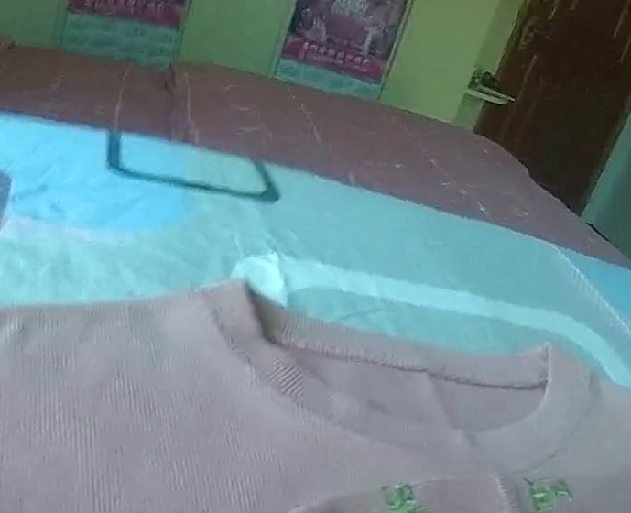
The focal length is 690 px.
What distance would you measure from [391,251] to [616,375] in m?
0.158

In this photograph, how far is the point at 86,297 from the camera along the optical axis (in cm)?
26.8

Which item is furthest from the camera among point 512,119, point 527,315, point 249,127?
point 512,119

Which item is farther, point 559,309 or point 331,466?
point 559,309

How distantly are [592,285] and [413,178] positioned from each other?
91.3 cm

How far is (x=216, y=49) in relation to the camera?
2.309 metres

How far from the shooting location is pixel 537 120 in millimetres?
3216

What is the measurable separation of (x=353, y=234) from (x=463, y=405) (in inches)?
5.95

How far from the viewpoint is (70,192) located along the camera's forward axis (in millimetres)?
346

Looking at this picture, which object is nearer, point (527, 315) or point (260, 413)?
point (260, 413)

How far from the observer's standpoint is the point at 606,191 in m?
3.471

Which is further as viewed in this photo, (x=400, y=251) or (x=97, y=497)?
(x=400, y=251)

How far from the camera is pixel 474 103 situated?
288.5 centimetres

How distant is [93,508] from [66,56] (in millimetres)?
1717

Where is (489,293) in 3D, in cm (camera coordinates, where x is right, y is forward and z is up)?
(10.7, 41.2, -2.0)

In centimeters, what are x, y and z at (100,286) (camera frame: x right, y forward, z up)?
(-9.0, 27.9, -1.1)

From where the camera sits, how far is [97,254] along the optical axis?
29.9 centimetres

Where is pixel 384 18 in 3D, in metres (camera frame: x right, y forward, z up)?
(0.269, 2.386, 0.870)

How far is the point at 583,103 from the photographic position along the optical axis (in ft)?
10.609

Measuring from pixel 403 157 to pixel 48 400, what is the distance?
4.509 feet

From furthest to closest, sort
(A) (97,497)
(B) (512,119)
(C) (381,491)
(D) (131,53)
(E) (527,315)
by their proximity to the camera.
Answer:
(B) (512,119) > (D) (131,53) > (E) (527,315) > (C) (381,491) > (A) (97,497)

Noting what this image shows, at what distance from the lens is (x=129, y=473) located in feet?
0.618

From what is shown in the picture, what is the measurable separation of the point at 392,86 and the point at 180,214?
2285 mm
